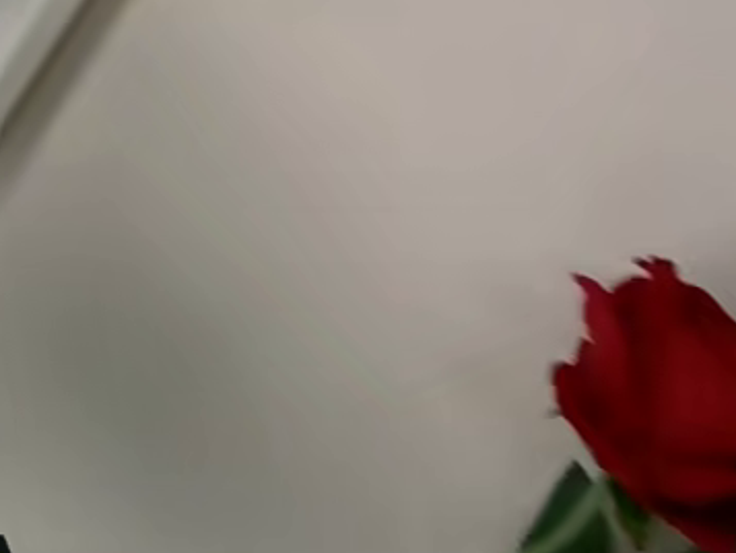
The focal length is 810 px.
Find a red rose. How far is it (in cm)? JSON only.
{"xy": [660, 386], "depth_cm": 23.3}
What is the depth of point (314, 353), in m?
0.376
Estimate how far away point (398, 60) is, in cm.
39.6
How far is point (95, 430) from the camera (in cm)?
43.2
